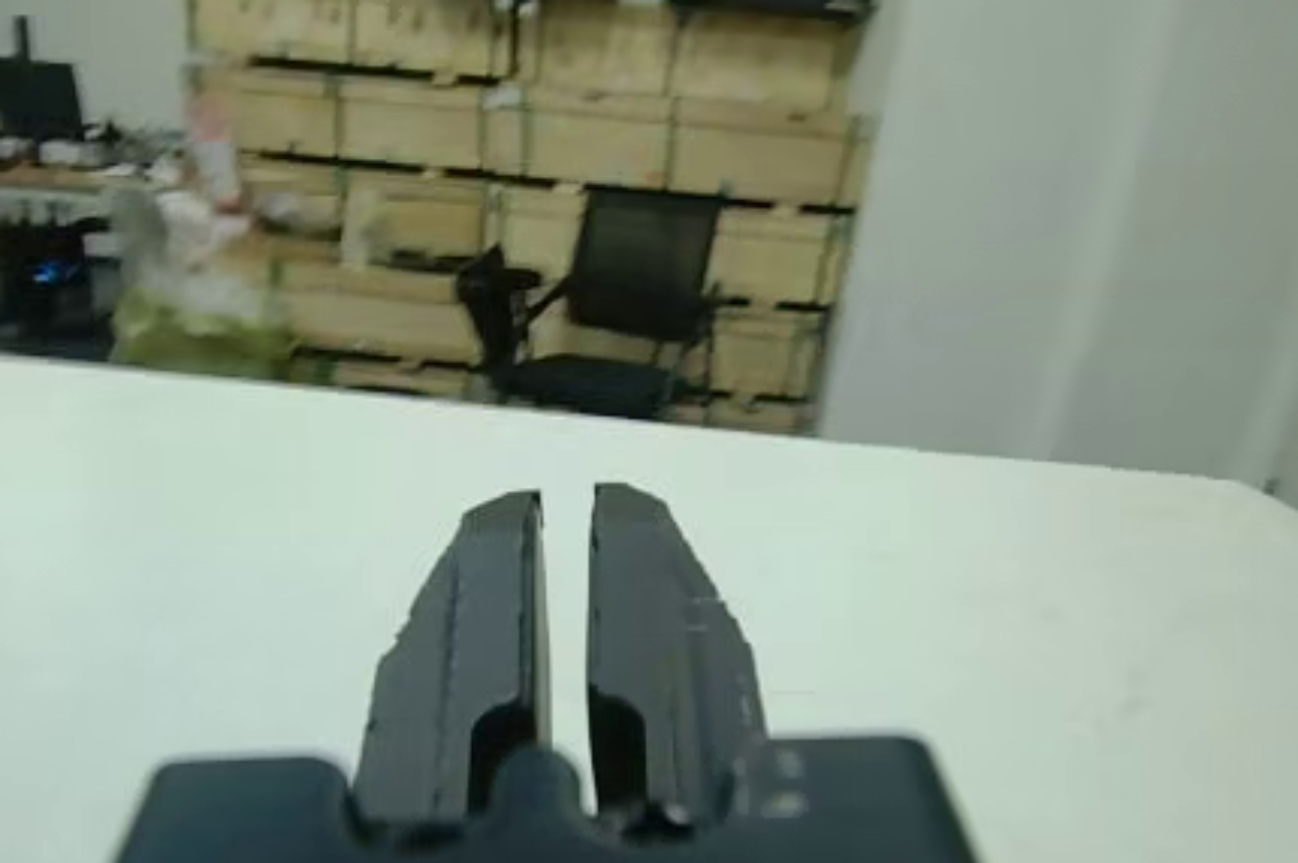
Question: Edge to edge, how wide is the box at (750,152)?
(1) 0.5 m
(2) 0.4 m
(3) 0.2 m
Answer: (3)

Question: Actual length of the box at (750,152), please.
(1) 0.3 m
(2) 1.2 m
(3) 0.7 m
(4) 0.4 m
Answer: (4)

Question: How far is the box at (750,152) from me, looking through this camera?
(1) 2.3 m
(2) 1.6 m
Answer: (1)

